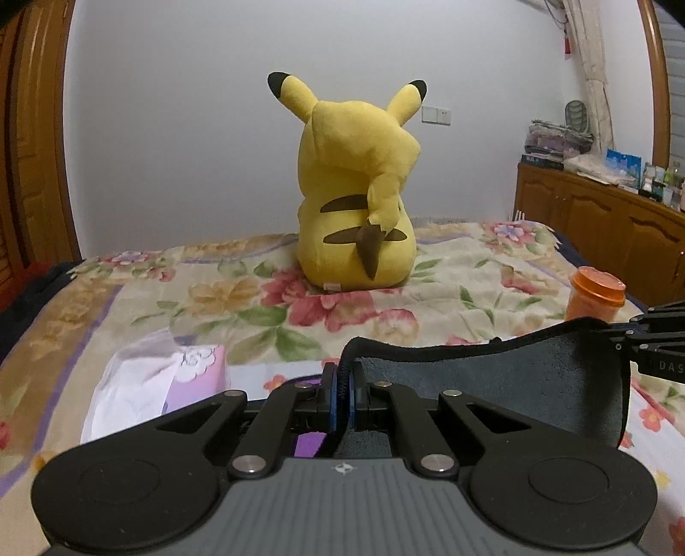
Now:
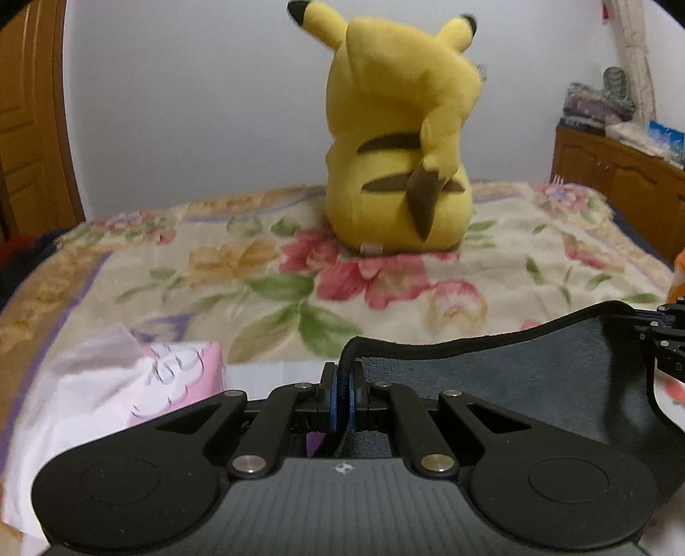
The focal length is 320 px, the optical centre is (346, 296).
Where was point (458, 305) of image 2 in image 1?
[396, 327]
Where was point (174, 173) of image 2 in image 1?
[163, 213]
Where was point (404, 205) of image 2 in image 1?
[355, 252]
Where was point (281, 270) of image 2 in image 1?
[262, 303]
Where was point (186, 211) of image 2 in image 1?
[182, 253]
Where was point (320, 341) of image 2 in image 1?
[291, 353]
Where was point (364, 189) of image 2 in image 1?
[325, 241]
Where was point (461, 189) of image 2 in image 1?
[404, 237]
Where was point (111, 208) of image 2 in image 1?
[107, 242]
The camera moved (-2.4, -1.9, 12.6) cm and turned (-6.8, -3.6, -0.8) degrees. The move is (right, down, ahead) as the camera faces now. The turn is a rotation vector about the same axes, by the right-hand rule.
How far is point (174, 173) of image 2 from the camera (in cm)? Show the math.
Same point in image 1: (163, 213)
Lens distortion: too large to triangulate
Depth by eye ≈ 121.5 cm
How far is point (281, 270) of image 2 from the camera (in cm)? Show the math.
Same point in image 1: (262, 303)
Lens distortion: small
Without the rotation = (262, 303) rotated by (6.8, 3.6, 0.8) degrees = (283, 264)
Disparity in y = 264 - 270 = -6 px, too small to triangulate
Depth by eye ≈ 42.6 cm
